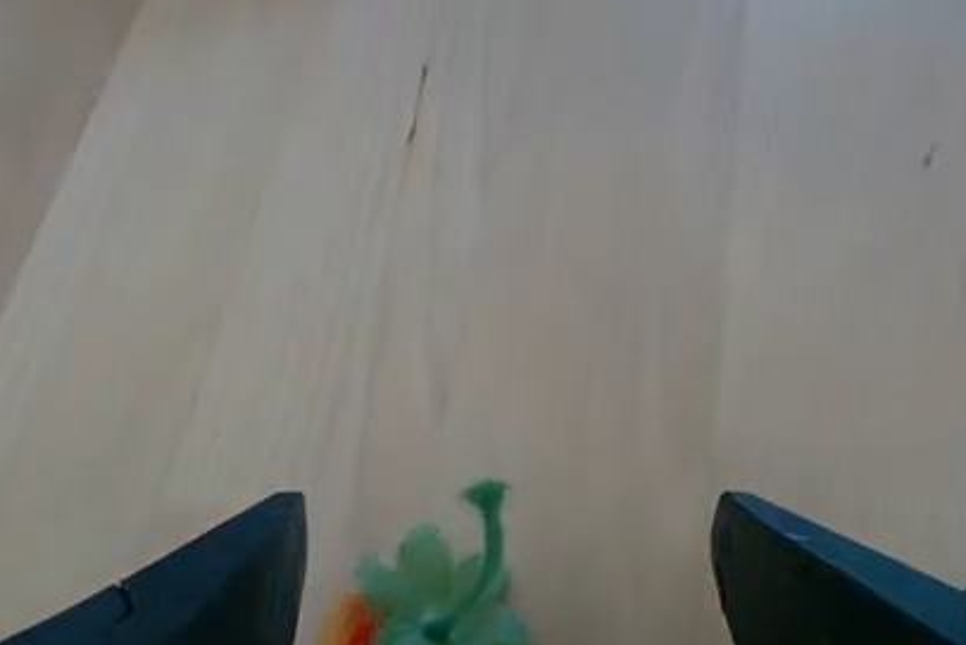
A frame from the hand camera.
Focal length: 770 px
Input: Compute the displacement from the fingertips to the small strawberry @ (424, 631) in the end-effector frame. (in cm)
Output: 1.0cm to the left, then 1.6cm down, then 0.2cm back
